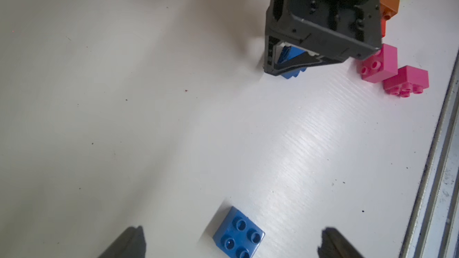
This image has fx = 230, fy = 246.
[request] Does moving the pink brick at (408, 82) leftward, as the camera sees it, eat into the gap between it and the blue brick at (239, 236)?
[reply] yes
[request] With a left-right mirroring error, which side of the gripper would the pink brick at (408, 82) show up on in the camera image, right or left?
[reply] left
